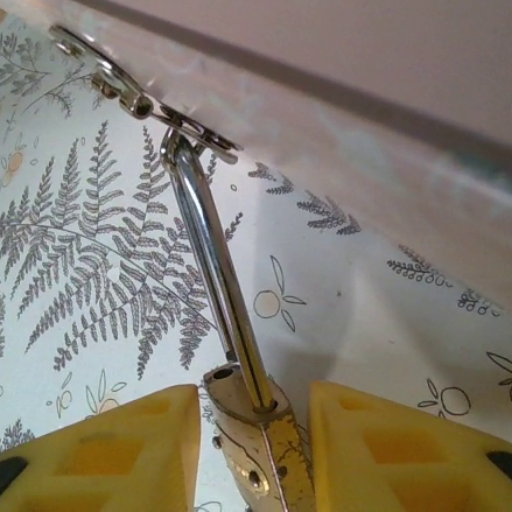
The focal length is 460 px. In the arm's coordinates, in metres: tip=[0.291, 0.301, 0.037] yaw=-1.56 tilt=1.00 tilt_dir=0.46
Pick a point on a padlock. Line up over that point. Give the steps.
Padlock: at (259, 451)
Spot straight below the gripper: (272, 406)
Error right in the picture ≈ -0.004 m
Error up in the picture ≈ -0.009 m
Picture right, in the arm's axes = (cos(yaw), sin(yaw)) = (cos(-1.56), sin(-1.56)) = (0.011, -1.000)
Picture up, in the arm's axes = (-sin(yaw), cos(yaw)) = (1.000, 0.011)
Move = error right * picture right + error up * picture up = -0.004 * (0.011, -1.000) + (-0.009) * (1.000, 0.011) = (-0.009, 0.004) m
Target = tip + move = (0.291, 0.301) + (-0.009, 0.004) = (0.282, 0.305) m
Length of the move = sqrt((-0.009)^2 + 0.004^2) = 0.010 m
Lined up before moving (within 0.02 m)? 0.010 < 0.02, so yes
